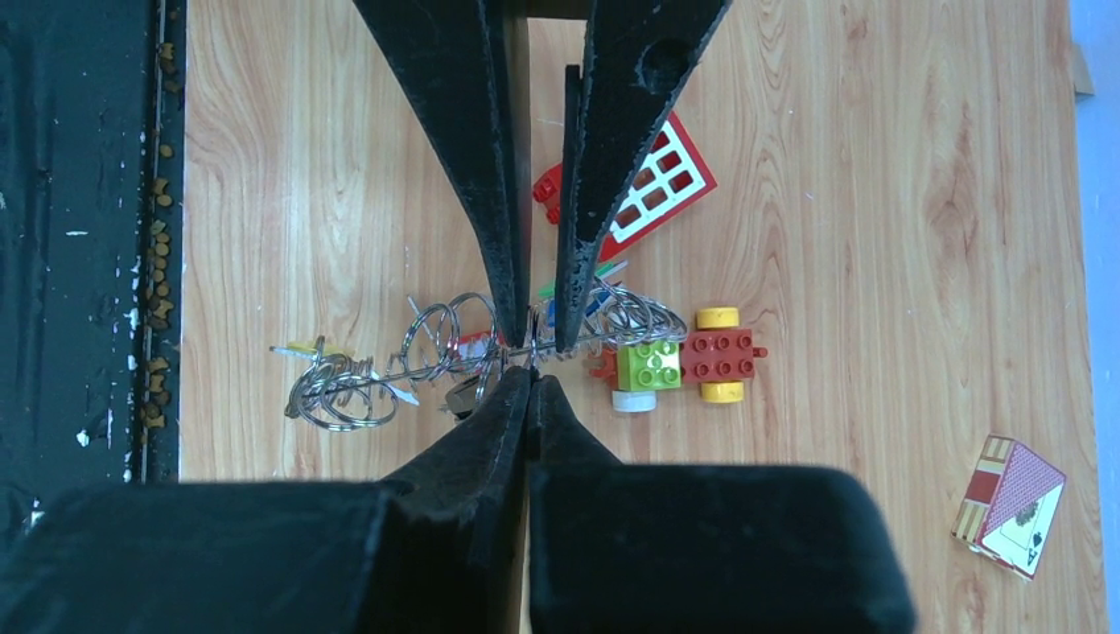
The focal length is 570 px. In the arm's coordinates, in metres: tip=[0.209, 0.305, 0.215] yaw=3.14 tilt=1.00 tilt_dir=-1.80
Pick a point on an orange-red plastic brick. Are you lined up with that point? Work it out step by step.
Orange-red plastic brick: pixel (721, 353)
Going straight down, the gripper lands at: (439, 371)
Gap right in the image: about 0.171 m
Gap up in the image: about 0.009 m
Image right, in the arm's axes = (cos(yaw), sin(yaw)) = (cos(3.14), sin(3.14)) = (-1.000, 0.002)
Image up, in the arm's axes = (-sin(yaw), cos(yaw)) = (-0.002, -1.000)
Move = gap right * image right + gap up * image up = 0.171 * (-1.000, 0.002) + 0.009 * (-0.002, -1.000) = (-0.171, -0.009) m
Goal = tip + move = (0.209, 0.305) + (-0.171, -0.009) = (0.038, 0.296) m
Length of the move = sqrt((-0.171)^2 + (-0.009)^2) = 0.171 m
Lined up (within 0.02 m)? 0.171 >= 0.02, so no
